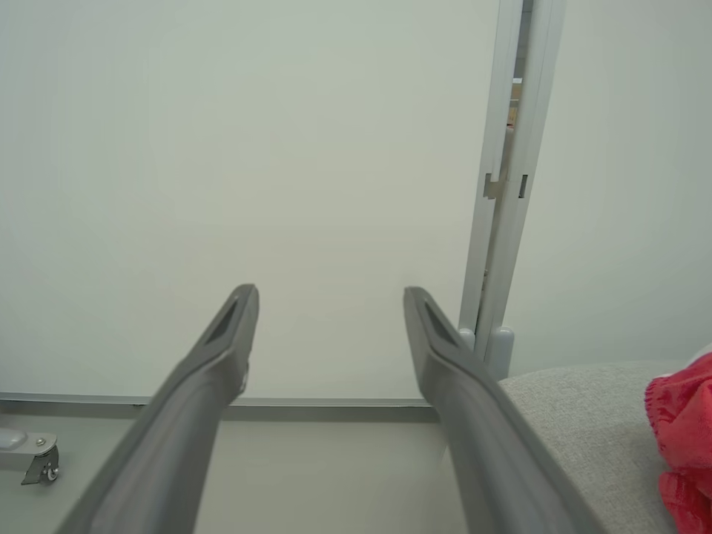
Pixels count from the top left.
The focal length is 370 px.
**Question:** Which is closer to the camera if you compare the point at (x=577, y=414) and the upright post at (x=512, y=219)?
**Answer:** the point at (x=577, y=414)

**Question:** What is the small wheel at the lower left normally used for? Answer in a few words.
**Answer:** Rolling something across the floor

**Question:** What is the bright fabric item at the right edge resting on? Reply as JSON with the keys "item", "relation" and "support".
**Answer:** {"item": "red fabric item", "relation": "on", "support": "grey fabric-covered surface"}

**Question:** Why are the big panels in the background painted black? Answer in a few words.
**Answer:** They aren't black; they're whitish.

